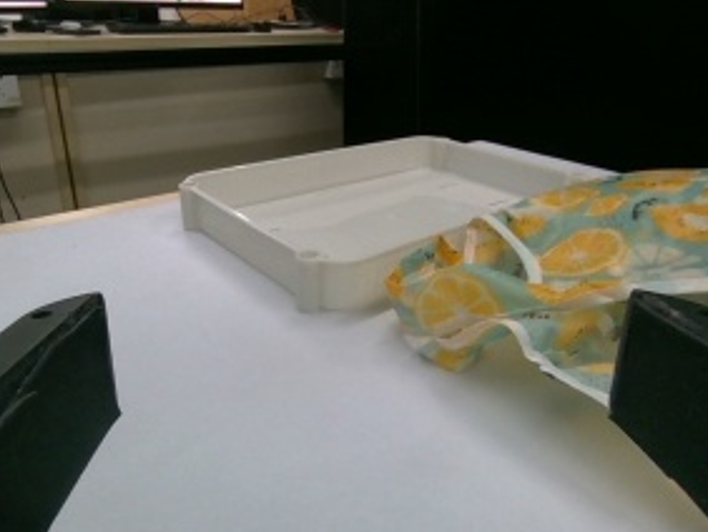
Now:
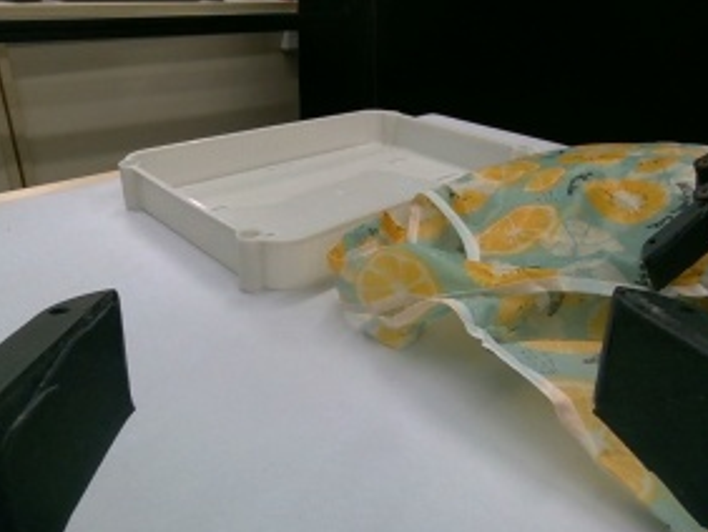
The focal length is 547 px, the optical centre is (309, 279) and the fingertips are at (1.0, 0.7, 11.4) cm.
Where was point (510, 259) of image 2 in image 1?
[574, 280]
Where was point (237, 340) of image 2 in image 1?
[295, 358]
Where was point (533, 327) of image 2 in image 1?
[595, 351]
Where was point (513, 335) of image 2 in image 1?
[574, 358]
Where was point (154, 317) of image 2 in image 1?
[212, 334]
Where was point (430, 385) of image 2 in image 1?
[490, 409]
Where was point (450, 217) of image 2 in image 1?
[510, 239]
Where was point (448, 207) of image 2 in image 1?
[507, 230]
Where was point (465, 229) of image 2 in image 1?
[526, 251]
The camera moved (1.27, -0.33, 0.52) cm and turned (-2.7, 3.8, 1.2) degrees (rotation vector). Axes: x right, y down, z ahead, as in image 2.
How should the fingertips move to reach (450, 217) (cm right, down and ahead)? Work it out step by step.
Same point in image 1: (510, 239)
Lens distortion: small
Corrected for the turn = (510, 239) rotated by (2.7, -3.8, -1.2) degrees = (469, 210)
Shift in x = 469 - 450 = 19 px
Pixels from centre = 469 - 309 = 160 px
Depth = (focal length * move right - pixels from centre * move ahead) / shift = (547 * 1.27 - 160 * 0.52) / 19 = (694.69 - 83.2) / 19 = 611.49 / 19 = 32.2 cm
Right of the camera = (x - centre x) * depth / focal length = (450 - 309) * 32.2 / 547 = 8.3 cm
Down from the camera = (y - centre y) * depth / focal length = (217 - 279) * 32.2 / 547 = -3.6 cm
From the fingertips = (right, down, depth) - fingertips = (8.3, -3.6, 32.2) - (1.0, 0.7, 11.4) = (7.3, -4.3, 20.8) cm
Between the fingers? no
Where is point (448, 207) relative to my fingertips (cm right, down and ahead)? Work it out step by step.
Same point in image 1: (507, 230)
Lens distortion: small
Corrected for the turn = (507, 230) rotated by (2.7, -3.8, -1.2) degrees = (467, 202)
Shift in x = 467 - 448 = 19 px
Pixels from centre = 467 - 309 = 158 px
Depth = (focal length * move right - pixels from centre * move ahead) / shift = (547 * 1.27 - 158 * 0.52) / 19 = (694.69 - 82.16) / 19 = 612.53 / 19 = 32.2 cm
Right of the camera = (x - centre x) * depth / focal length = (448 - 309) * 32.2 / 547 = 8.2 cm
Down from the camera = (y - centre y) * depth / focal length = (207 - 279) * 32.2 / 547 = -4.2 cm
From the fingertips = (right, down, depth) - fingertips = (8.2, -4.2, 32.2) - (1.0, 0.7, 11.4) = (7.2, -4.9, 20.8) cm
Between the fingers? no
